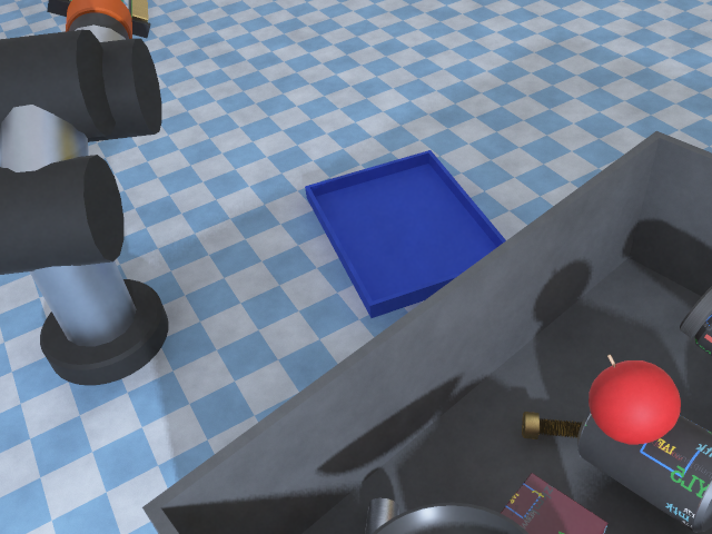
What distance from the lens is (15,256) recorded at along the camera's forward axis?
0.634 metres

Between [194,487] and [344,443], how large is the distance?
0.488 feet

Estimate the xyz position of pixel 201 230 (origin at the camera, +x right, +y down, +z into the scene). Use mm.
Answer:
(-207, -49, 926)

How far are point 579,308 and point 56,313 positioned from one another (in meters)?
0.563

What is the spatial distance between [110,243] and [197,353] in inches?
6.57

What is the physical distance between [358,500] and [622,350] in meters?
0.317

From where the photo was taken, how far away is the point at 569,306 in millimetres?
767

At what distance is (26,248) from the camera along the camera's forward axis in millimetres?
629

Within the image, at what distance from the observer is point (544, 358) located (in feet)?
2.367

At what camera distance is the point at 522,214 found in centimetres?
89.6

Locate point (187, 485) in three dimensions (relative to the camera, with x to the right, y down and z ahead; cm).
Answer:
(-11.3, 14.7, 46.3)

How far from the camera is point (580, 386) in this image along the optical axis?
69.3 centimetres

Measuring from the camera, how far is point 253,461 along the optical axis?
49.8cm

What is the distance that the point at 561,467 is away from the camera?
63.1 centimetres

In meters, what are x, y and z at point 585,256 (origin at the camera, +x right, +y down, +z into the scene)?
(0.242, -0.011, 0.728)

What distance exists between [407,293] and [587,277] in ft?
0.653

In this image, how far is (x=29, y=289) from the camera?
870mm
